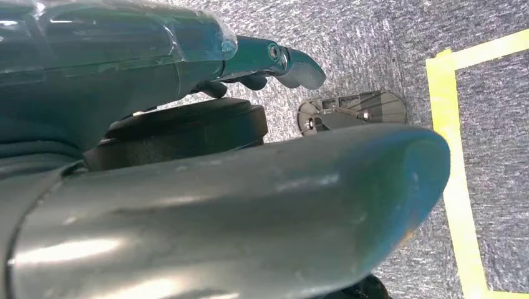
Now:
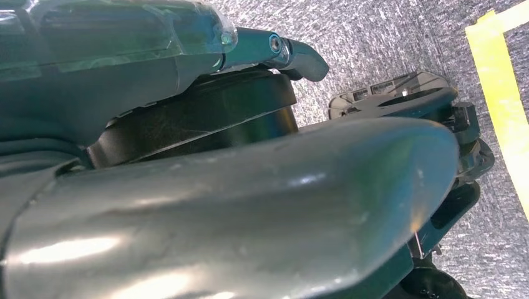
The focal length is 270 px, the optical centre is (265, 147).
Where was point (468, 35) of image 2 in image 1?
[427, 66]
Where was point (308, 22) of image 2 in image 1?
[289, 25]
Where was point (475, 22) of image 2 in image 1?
[434, 56]
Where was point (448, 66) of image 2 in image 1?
[408, 90]
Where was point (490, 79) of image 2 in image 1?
[439, 108]
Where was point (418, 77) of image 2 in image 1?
[381, 96]
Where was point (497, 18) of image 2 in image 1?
[452, 56]
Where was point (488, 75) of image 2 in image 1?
[438, 104]
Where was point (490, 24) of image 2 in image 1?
[446, 60]
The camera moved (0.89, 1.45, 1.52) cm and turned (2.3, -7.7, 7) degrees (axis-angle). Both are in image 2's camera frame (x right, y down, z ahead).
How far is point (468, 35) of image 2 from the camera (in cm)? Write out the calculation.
Match in image 1: (427, 66)
Lens distortion: small
With the camera's turn undone = (427, 66) rotated by (-2.3, 7.7, -7) degrees = (466, 48)
Disparity in y = 48 - 35 = 13 px
Pixels from centre = 48 - 147 = -99 px
Depth = (focal length * move down - pixels from centre * move ahead) / disparity = (270 * 1.45 - (-99) * 1.52) / 13 = (391.5 - (-150.48)) / 13 = 541.98 / 13 = 41.7 cm
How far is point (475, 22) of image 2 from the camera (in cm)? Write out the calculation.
Match in image 1: (434, 56)
Lens distortion: small
With the camera's turn undone = (434, 56) rotated by (-2.3, 7.7, -7) degrees = (473, 36)
Disparity in y = 36 - 22 = 14 px
Pixels from centre = 36 - 147 = -111 px
Depth = (focal length * move down - pixels from centre * move ahead) / disparity = (270 * 1.45 - (-111) * 1.52) / 14 = (391.5 - (-168.72)) / 14 = 560.22 / 14 = 40.0 cm
